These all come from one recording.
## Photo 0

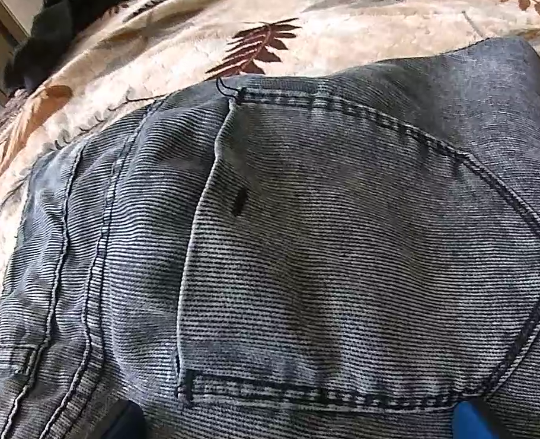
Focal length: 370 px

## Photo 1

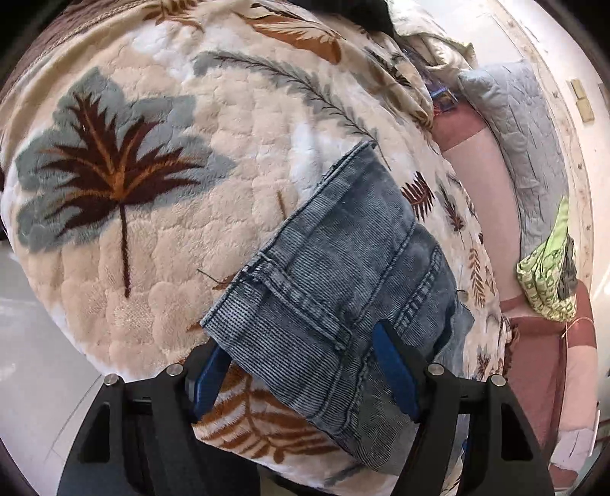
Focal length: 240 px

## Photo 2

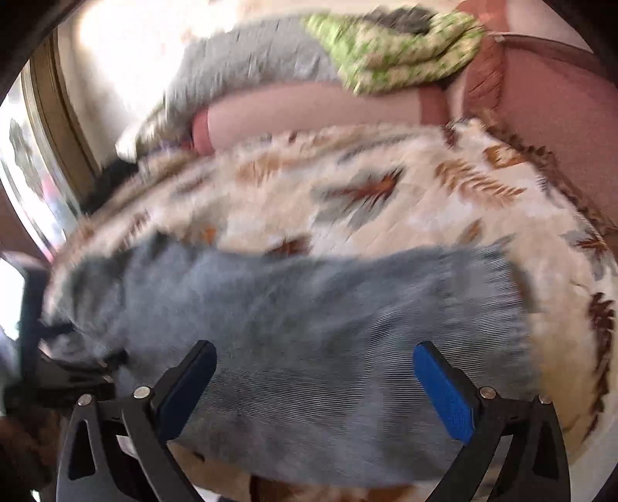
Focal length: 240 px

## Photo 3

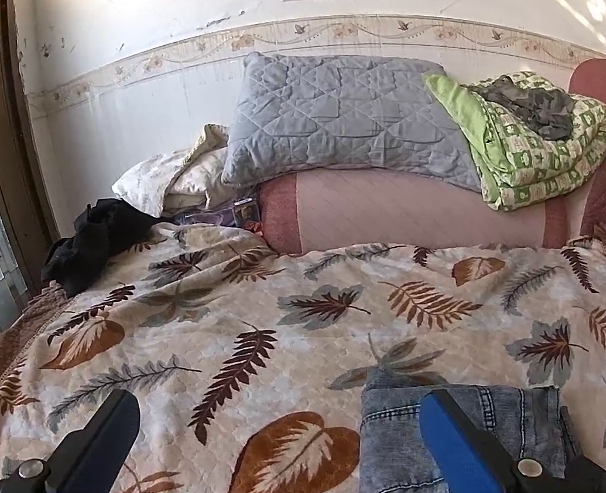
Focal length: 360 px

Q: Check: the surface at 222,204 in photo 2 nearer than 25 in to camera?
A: yes
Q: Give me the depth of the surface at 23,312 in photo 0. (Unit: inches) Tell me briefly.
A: 5.4 in from the camera.
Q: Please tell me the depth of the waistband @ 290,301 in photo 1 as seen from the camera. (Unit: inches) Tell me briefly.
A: The waistband @ 290,301 in photo 1 sits about 4.1 in away.
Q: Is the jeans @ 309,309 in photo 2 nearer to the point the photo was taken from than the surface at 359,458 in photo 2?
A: no
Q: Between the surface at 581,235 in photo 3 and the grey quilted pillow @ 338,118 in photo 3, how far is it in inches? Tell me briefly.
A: The distance is about 28.3 in.
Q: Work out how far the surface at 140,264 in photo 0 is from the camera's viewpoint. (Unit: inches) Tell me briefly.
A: Its depth is about 4.2 in.
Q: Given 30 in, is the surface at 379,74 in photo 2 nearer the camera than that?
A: yes
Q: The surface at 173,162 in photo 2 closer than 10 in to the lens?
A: no
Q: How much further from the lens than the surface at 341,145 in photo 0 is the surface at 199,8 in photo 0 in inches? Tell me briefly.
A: I'd say 11.7 in.
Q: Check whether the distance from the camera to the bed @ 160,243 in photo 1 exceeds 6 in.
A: no
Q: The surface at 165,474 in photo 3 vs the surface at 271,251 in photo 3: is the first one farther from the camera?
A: no
